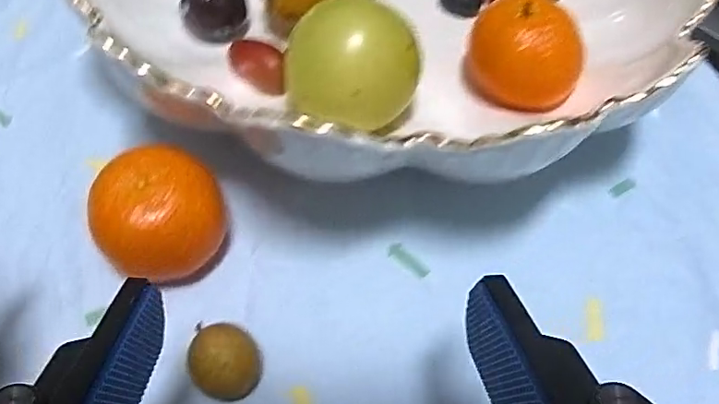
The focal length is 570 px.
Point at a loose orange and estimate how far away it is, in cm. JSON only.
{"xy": [159, 211], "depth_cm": 16.5}
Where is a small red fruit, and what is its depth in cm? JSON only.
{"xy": [257, 65], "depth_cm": 22.1}
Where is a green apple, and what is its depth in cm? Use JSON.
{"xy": [353, 61], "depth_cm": 18.3}
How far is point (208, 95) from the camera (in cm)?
15.2
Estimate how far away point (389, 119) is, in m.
0.193
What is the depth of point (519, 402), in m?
0.084
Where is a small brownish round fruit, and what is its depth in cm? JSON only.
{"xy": [223, 361], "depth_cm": 14.6}
